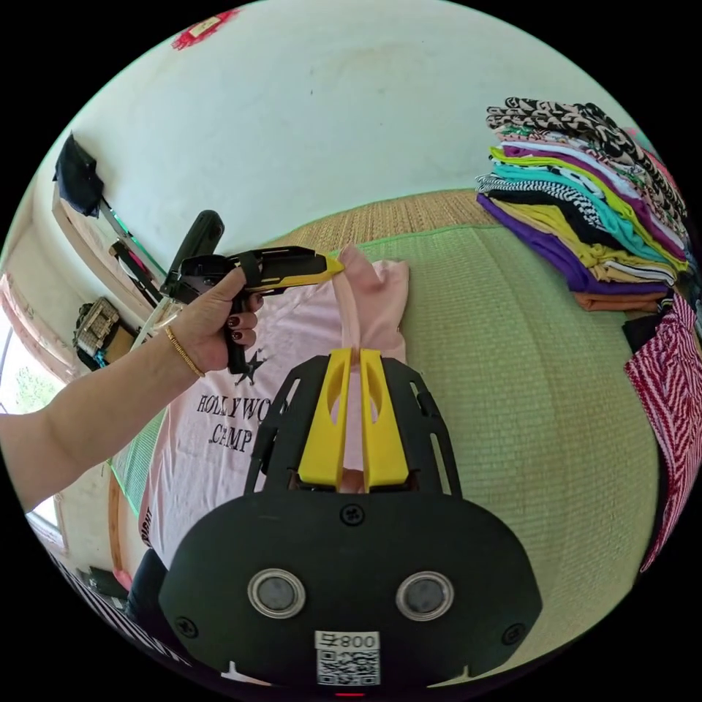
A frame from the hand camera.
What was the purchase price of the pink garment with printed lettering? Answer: The purchase price of the pink garment cannot be determined from the photo.
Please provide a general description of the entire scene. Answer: A person wearing a bracelet holds a black and yellow gripper device over a pink printed garment spread on a green woven mat, while a second gripper occupies the foreground. A stack of folded, multicoloured clothing and a red-and-white patterned fabric lie to the right. A pale wall stands behind the mat, and a window is partly visible on the left.
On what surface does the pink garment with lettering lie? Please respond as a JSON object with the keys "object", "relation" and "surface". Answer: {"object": "pink garment with lettering", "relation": "on", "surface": "green woven mat"}
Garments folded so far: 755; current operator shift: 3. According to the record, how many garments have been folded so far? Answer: According to the record, 755 garments have been folded so far.
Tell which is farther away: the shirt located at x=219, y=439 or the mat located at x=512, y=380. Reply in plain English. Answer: Of the shirt located at x=219, y=439 and the mat located at x=512, y=380, the camera is farther from the shirt.
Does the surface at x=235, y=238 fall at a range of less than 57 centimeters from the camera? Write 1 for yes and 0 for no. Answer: 0
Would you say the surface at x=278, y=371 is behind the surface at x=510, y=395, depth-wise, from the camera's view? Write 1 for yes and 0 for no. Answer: 1
